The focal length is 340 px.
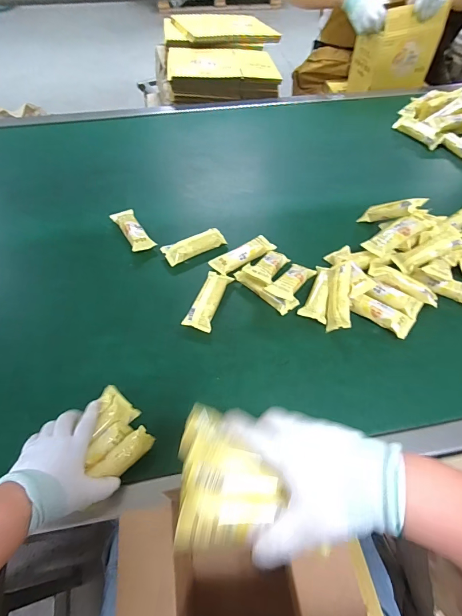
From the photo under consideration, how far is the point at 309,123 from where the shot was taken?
989 millimetres

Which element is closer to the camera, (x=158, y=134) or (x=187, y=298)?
(x=187, y=298)

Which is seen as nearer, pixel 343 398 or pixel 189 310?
pixel 343 398

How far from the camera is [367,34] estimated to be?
3.410 ft

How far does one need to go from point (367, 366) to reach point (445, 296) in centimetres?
23.2

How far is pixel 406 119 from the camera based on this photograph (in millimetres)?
985

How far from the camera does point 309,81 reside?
1298 millimetres

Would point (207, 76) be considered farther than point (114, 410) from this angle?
Yes

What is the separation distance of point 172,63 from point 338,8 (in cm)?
56.1

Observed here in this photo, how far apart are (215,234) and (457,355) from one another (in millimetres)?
507

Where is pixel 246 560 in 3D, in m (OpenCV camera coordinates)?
(0.023, 0.362, 0.471)

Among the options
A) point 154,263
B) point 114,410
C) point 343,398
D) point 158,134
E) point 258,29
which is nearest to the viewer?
point 114,410

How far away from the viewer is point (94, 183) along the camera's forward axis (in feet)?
2.625

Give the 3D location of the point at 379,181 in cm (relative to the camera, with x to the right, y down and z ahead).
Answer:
(41.2, -34.8, 94.1)

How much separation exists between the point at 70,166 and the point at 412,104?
96.4 cm

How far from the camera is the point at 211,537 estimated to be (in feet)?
0.848

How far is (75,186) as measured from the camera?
2.591 feet

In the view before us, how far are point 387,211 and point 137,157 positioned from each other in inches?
23.89

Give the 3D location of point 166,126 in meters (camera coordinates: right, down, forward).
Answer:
(-0.166, -0.469, 0.882)

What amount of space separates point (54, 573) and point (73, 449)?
675 mm

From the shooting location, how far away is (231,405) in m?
0.536

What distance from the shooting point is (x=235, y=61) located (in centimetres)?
110.6

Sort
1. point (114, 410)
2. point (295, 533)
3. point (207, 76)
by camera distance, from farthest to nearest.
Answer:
point (207, 76), point (114, 410), point (295, 533)
